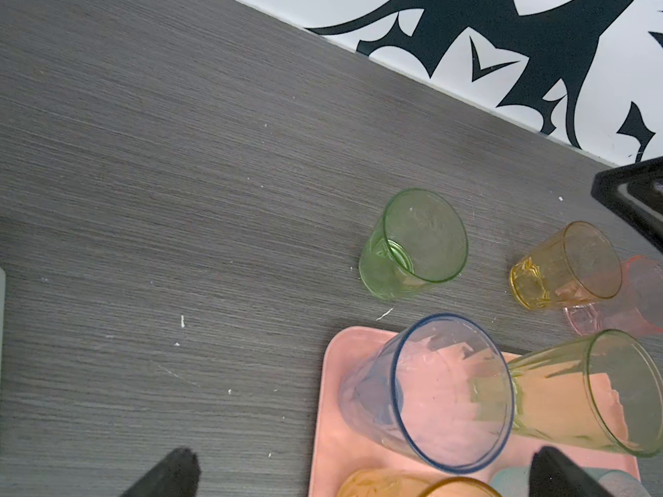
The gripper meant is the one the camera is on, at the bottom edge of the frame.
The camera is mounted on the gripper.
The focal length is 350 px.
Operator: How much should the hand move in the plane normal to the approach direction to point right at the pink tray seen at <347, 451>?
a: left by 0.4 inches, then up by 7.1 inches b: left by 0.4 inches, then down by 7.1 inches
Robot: b
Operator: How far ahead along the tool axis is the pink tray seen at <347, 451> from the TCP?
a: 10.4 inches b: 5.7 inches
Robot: b
